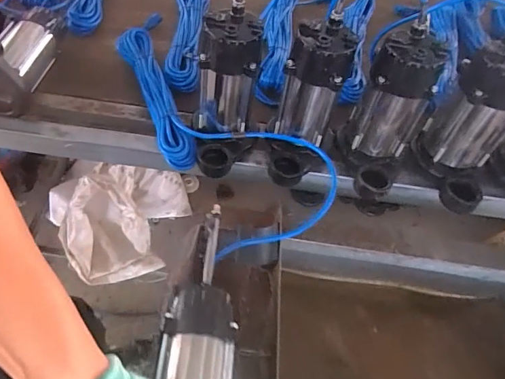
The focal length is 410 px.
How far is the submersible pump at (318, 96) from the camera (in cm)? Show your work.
Endpoints: (338, 4), (289, 186)
Physical size ≈ 29.7 cm
Size in pixels = sqrt((338 - 289)^2 + (186 - 4)^2) = 188 px
Distance = focal length * physical size / size in pixels = 410 * 29.7 / 188 = 64.8 cm
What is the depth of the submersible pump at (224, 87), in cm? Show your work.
Endpoints: (237, 0), (224, 176)
Physical size ≈ 28.4 cm
Size in pixels = sqrt((237 - 224)^2 + (176 - 0)^2) = 176 px
Distance = focal length * physical size / size in pixels = 410 * 28.4 / 176 = 66.2 cm
